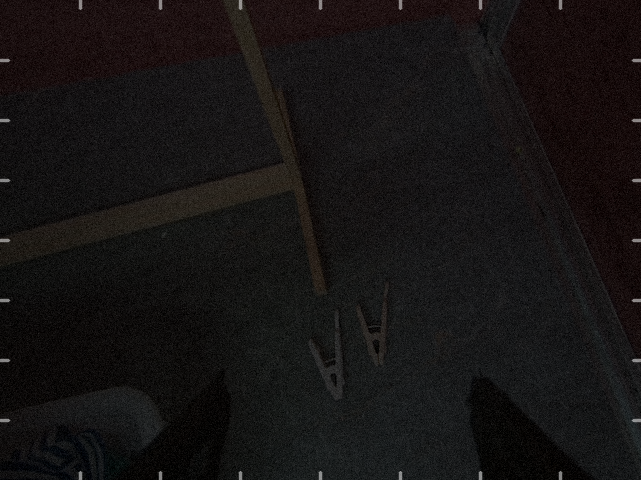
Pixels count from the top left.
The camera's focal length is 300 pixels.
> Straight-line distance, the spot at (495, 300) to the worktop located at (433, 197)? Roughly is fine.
13 cm
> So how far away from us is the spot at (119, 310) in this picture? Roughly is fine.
37 cm
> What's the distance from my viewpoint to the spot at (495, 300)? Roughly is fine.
31 cm
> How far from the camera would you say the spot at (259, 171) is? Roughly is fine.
36 cm
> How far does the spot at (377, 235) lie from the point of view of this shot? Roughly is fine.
35 cm
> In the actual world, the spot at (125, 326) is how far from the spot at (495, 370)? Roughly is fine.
40 cm
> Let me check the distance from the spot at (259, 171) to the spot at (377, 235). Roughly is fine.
15 cm
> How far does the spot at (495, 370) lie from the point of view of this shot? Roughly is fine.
29 cm
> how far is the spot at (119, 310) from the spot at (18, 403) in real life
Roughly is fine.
12 cm
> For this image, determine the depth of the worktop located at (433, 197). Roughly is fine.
36 cm
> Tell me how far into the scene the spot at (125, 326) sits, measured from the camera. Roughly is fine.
36 cm
